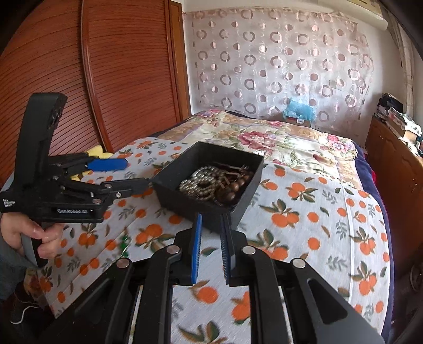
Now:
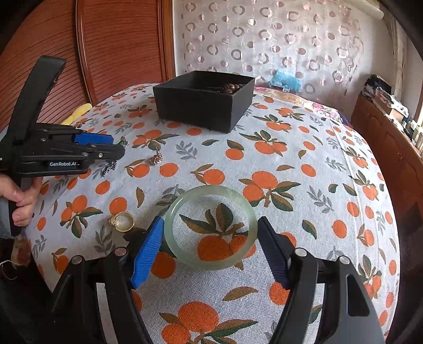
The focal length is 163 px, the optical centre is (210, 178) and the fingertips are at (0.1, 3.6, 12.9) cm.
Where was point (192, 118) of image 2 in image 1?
[192, 216]
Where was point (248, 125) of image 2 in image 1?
[252, 222]
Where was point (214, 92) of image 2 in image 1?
[213, 203]
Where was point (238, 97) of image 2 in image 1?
[239, 206]
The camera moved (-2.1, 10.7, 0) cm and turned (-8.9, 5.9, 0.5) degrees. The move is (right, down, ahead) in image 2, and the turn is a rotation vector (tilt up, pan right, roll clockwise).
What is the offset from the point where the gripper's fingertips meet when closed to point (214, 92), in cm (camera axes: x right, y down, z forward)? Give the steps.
In image 1: (213, 203)
Lens distortion: too large to triangulate
Estimated depth ≈ 17.9 cm
Right of the camera ≈ 0.4 cm
Down from the camera ≈ -10.5 cm
Offset = (right, down, depth) − fingertips = (0.4, -10.5, 17.9) − (0.1, 3.6, 12.9) = (0.3, -14.1, 5.0) cm
Would closing now pinch that exact spot? no
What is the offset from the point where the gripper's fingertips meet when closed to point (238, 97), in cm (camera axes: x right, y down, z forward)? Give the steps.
In image 1: (239, 206)
Lens distortion: too large to triangulate
Estimated depth ≈ 19.3 cm
Right of the camera ≈ 3.6 cm
Down from the camera ≈ -10.6 cm
Offset = (right, down, depth) − fingertips = (3.6, -10.6, 19.3) − (0.1, 3.6, 12.9) = (3.5, -14.2, 6.4) cm
Would closing now pinch that exact spot? no
